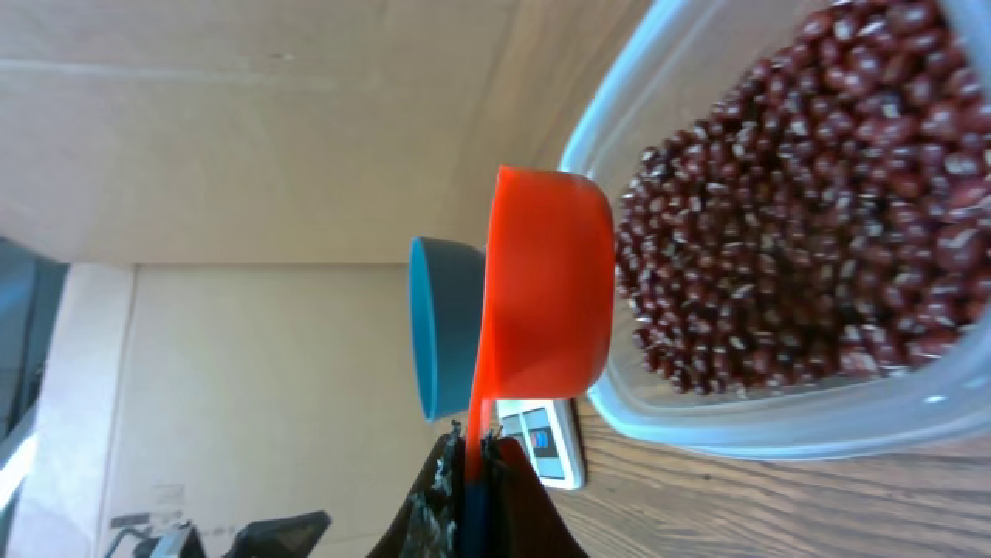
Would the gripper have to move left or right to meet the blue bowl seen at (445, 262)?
Hmm, left.

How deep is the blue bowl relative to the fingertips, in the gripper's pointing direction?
29.7 centimetres.

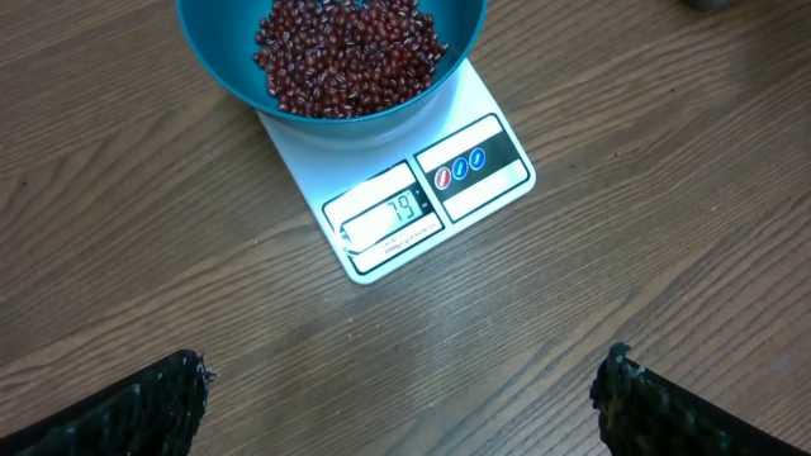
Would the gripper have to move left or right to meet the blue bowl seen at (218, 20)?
Hmm, left.

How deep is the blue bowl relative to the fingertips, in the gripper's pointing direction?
20.5 centimetres.

